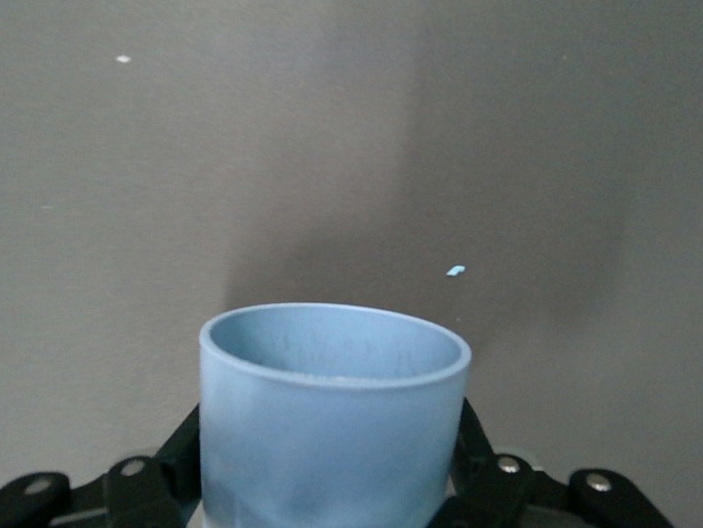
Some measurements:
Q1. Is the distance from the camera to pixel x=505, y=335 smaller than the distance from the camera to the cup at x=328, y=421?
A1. No

